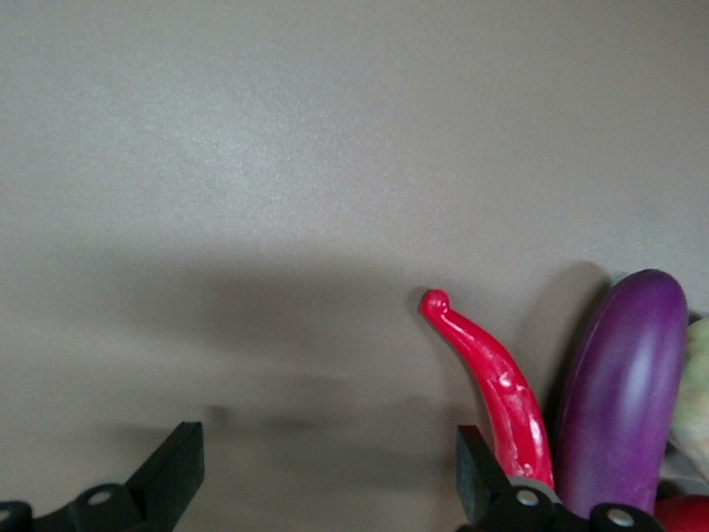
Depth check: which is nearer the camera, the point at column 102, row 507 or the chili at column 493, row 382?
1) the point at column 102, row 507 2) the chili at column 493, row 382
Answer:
1
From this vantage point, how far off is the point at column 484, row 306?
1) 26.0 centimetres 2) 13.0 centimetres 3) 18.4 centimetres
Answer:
3
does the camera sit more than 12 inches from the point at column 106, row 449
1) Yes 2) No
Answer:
2
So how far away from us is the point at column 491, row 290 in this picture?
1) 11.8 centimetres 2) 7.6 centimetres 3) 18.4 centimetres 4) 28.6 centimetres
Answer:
3
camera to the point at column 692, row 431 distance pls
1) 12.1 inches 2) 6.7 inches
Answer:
2
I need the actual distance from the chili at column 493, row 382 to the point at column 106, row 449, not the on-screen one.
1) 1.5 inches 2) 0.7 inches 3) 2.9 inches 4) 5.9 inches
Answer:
4
